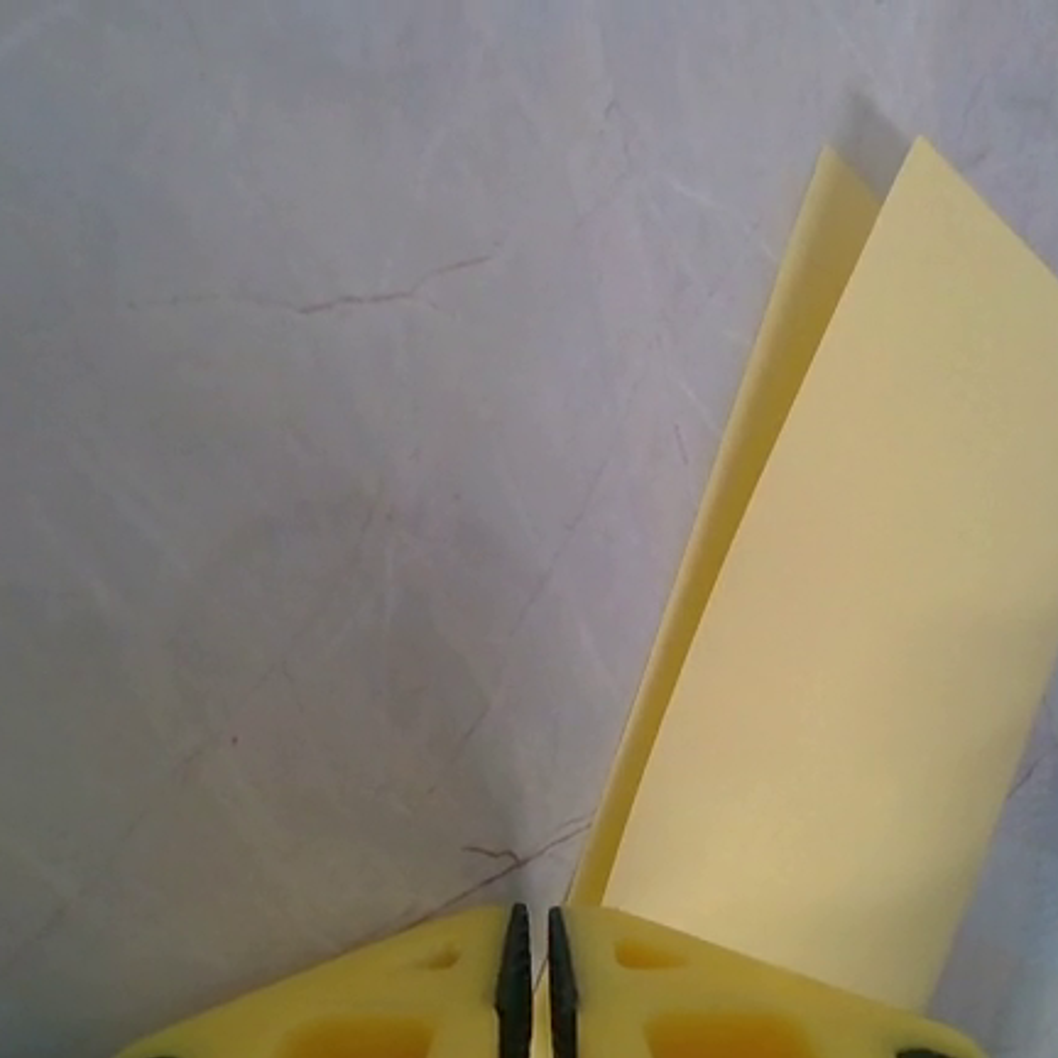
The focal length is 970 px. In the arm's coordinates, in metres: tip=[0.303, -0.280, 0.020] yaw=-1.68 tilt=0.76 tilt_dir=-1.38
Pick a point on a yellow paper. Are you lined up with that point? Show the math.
Yellow paper: pixel (880, 586)
Spot straight below the gripper: (518, 943)
Gap right in the image ≈ 0.058 m
Gap up in the image ≈ 0.027 m
Image right, in the arm's axes = (cos(yaw), sin(yaw)) = (cos(-1.68), sin(-1.68)) = (-0.109, -0.994)
Image up, in the arm's axes = (-sin(yaw), cos(yaw)) = (0.994, -0.109)
Move = gap right * image right + gap up * image up = 0.058 * (-0.109, -0.994) + 0.027 * (0.994, -0.109) = (0.021, -0.061) m
Goal = tip + move = (0.303, -0.280) + (0.021, -0.061) = (0.324, -0.341) m
Distance to move = sqrt(0.021^2 + (-0.061)^2) = 0.065 m
Lined up (within 0.02 m)? 0.065 >= 0.02, so no
